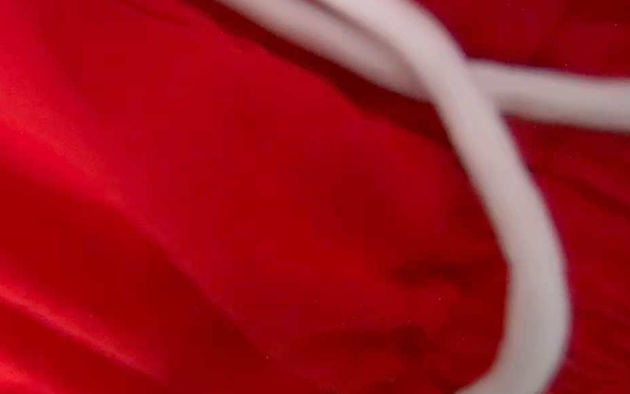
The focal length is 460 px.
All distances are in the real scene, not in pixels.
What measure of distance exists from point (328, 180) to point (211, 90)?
0.03 meters

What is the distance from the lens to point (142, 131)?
0.270ft

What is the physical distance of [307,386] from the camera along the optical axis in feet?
0.33

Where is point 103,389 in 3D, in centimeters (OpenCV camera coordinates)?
(-5.1, 4.4, 9.9)

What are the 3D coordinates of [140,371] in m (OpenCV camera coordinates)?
(-0.041, 0.038, 0.098)

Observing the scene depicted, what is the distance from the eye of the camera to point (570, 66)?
0.268ft

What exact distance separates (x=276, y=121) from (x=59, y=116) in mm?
40

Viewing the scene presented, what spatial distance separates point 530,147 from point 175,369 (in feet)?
0.26

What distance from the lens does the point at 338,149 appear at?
0.286 ft

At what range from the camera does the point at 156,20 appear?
0.08m

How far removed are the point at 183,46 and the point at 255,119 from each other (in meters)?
0.02

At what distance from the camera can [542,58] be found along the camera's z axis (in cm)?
8.2

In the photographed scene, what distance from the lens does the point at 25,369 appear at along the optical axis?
0.308ft

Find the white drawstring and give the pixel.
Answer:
(497, 178)

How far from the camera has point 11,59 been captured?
0.07 meters
